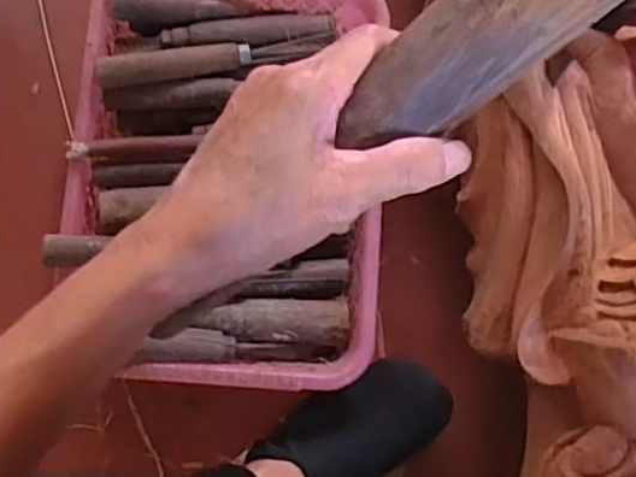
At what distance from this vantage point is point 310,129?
10.61 inches

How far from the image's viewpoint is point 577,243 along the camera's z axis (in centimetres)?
46.0

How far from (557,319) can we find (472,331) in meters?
0.058

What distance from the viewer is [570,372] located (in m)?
0.448

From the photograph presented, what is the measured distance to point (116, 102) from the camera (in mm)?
557

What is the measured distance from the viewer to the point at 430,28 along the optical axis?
0.913ft

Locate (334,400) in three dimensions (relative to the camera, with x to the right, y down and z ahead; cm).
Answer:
(1.2, 12.2, 53.3)

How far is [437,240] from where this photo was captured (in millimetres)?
610

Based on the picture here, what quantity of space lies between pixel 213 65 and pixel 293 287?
0.593 feet

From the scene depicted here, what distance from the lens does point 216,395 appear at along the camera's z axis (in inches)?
23.62

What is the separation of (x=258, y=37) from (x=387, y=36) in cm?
28.3

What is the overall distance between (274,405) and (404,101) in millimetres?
392

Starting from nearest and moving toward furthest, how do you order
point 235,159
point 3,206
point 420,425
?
point 235,159, point 420,425, point 3,206

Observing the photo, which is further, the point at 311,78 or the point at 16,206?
the point at 16,206

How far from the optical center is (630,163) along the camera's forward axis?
1.158ft

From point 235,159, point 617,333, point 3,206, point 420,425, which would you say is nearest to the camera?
point 235,159

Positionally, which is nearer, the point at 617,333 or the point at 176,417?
the point at 617,333

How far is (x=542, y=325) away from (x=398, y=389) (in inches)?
5.10

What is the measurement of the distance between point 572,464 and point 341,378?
0.520 ft

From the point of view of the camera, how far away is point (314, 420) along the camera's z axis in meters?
0.529

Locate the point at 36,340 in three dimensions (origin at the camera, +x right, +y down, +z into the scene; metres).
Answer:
(-0.106, 0.038, 0.264)

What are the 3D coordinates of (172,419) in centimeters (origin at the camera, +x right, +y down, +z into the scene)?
(-12.0, 14.9, 58.1)

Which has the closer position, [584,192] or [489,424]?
[584,192]
